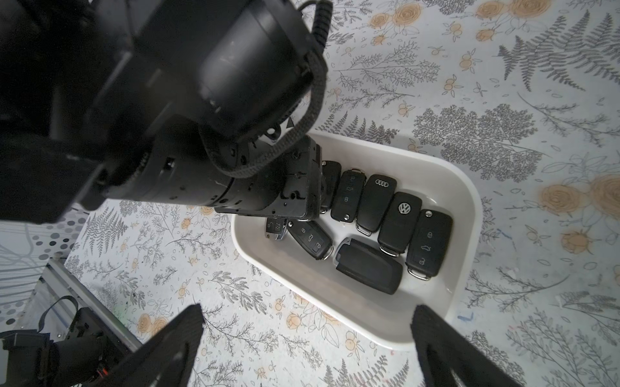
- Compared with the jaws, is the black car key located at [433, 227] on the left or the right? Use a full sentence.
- To grasp the black car key located at [433, 227], the jaws have to slide right.
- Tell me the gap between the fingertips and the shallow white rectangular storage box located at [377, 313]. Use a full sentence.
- From the end effector fingertips to the shallow white rectangular storage box located at [377, 313] it is 6.6 in.
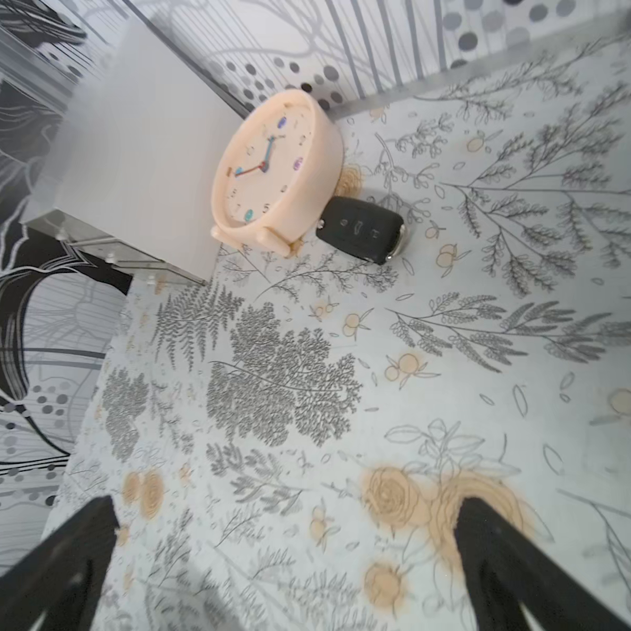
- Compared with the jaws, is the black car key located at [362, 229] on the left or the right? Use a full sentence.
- To grasp the black car key located at [362, 229], the jaws have to slide right.
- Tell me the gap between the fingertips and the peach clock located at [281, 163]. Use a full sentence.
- From the end effector fingertips to the peach clock located at [281, 163] it is 10.2 in.
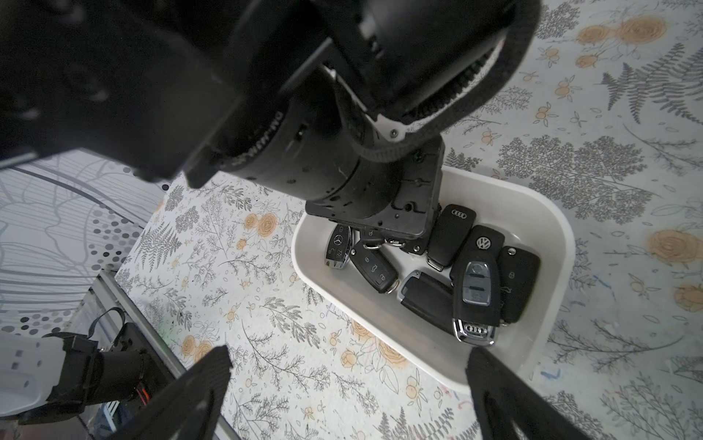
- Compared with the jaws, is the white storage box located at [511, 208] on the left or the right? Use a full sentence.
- To grasp the white storage box located at [511, 208], the jaws have to slide right.
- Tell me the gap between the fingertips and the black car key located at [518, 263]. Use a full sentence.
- From the end effector fingertips to the black car key located at [518, 263] it is 8.3 in.
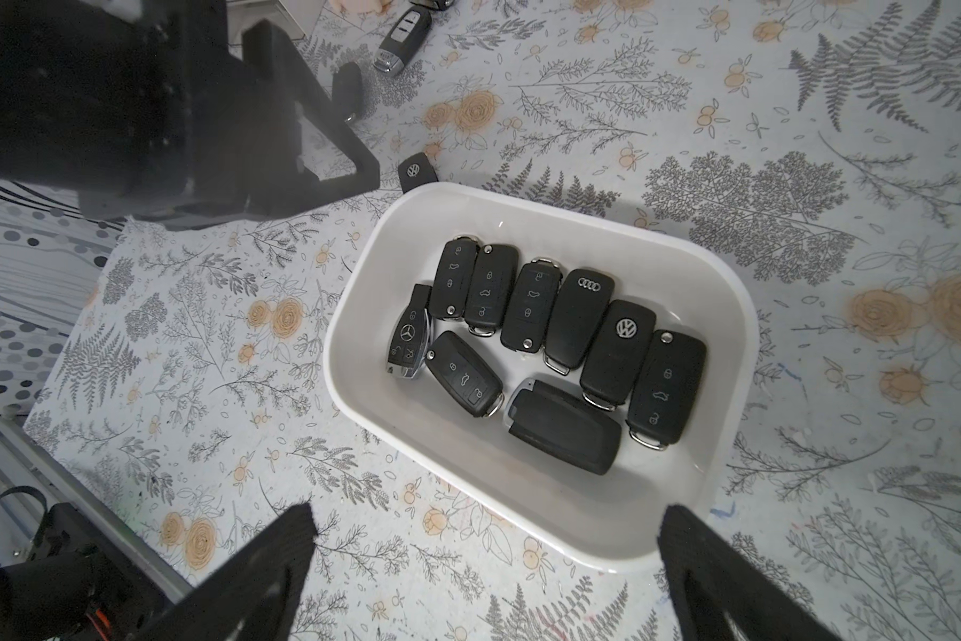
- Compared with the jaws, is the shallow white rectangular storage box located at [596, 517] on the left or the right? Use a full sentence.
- To grasp the shallow white rectangular storage box located at [596, 517], the jaws have to slide right.
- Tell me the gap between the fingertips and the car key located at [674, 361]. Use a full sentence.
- From the end effector fingertips to the car key located at [674, 361] it is 6.9 in.
